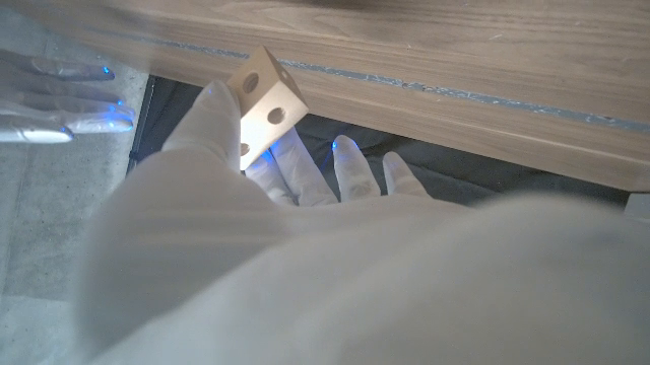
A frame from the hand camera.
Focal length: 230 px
| the spot at pixel <582, 123> z-depth | 9.8 inches. |
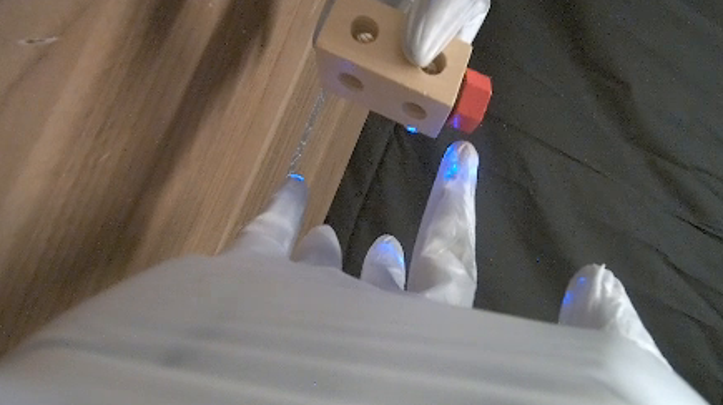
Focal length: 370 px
| the spot at pixel <663, 266> z-depth | 24.4 inches. |
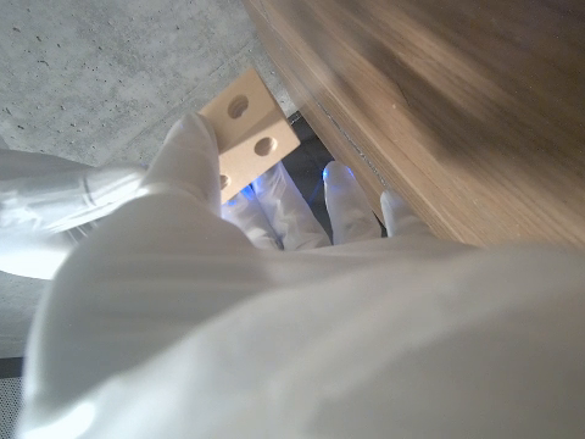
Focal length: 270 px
| the spot at pixel <488, 81> z-depth | 4.6 inches. |
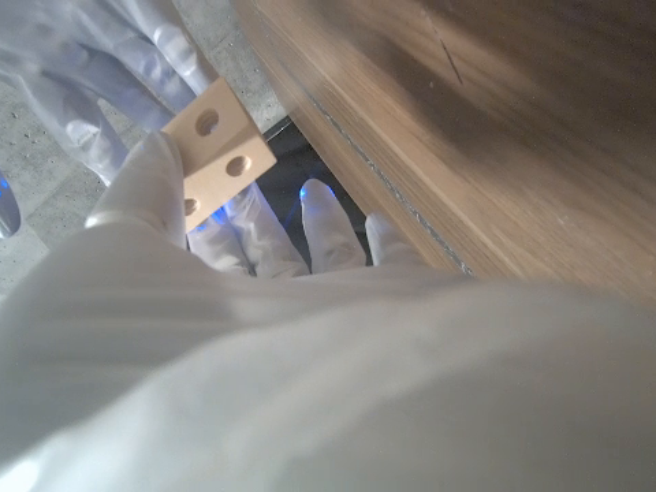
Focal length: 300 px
| the spot at pixel <97, 52> z-depth | 5.7 inches. |
